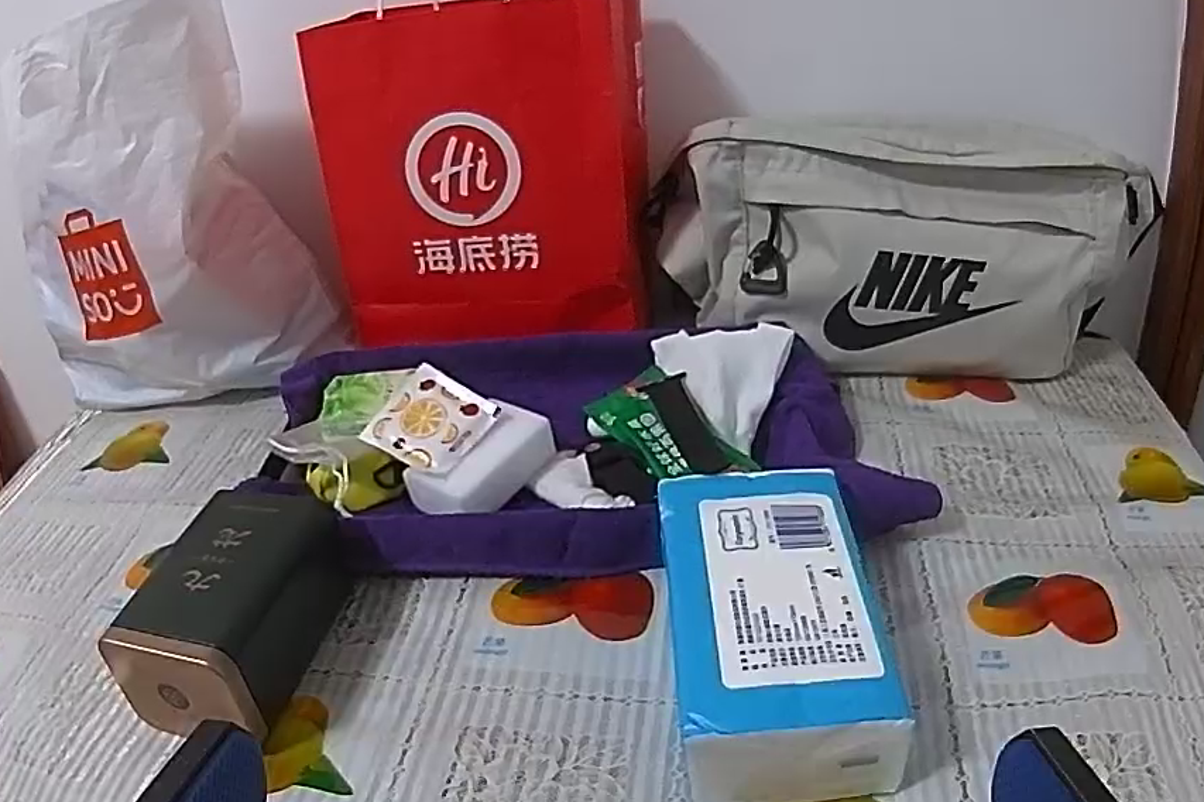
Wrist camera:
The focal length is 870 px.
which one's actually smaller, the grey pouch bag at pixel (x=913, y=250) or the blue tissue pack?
blue tissue pack
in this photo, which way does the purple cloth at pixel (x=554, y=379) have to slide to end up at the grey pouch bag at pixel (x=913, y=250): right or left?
right
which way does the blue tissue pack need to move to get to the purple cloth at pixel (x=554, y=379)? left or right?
left
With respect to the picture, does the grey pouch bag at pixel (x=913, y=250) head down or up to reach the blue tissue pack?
down
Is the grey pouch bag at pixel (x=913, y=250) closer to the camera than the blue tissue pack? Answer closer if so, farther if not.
farther
